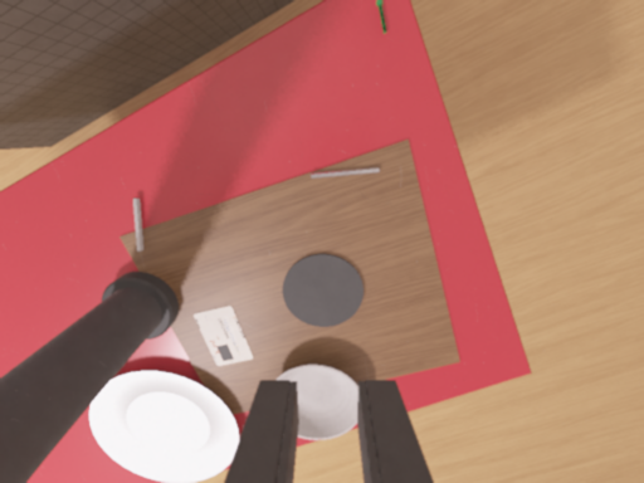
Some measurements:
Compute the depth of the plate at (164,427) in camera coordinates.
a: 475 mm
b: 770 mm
a
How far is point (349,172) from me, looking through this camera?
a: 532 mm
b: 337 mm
b
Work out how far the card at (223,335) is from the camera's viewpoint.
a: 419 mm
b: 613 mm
a
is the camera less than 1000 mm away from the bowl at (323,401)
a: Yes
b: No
a
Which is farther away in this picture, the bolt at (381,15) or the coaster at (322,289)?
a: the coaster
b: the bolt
a
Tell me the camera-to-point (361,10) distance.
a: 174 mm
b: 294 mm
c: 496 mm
b
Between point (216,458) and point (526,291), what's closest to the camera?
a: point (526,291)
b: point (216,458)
b
